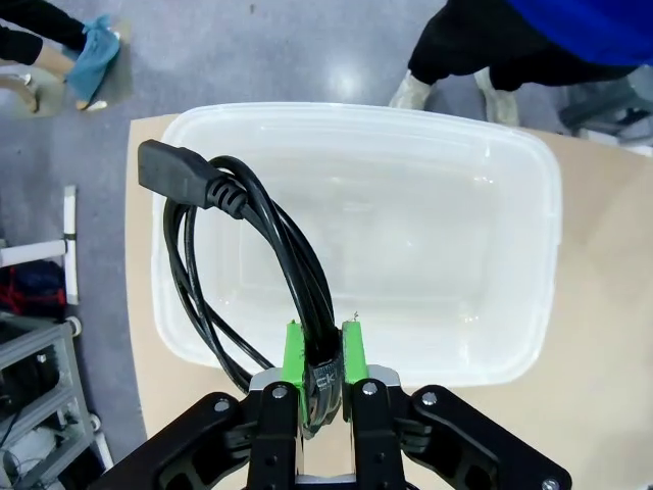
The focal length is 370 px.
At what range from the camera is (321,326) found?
0.145m

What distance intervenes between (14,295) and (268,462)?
5.621 feet

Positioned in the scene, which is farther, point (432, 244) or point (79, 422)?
point (79, 422)

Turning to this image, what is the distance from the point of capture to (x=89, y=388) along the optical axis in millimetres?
1425

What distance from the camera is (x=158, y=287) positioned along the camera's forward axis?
0.925 feet

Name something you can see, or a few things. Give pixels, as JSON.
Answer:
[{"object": "power cord", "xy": [256, 218]}]

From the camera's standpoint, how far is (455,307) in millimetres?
380

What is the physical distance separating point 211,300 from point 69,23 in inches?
52.48

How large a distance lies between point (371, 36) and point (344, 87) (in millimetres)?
233

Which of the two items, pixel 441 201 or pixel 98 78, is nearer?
pixel 441 201

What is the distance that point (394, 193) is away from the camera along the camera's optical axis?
37.0 centimetres

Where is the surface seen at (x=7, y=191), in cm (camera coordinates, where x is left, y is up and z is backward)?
(159.2, 30.2, -133.8)

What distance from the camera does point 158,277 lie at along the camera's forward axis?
11.08 inches

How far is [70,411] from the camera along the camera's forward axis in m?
1.246

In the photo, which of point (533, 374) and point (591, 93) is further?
point (591, 93)

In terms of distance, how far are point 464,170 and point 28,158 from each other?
186.6cm

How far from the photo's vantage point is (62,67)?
1.027 metres

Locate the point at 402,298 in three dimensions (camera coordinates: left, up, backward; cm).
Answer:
(-8.1, -4.9, -38.3)
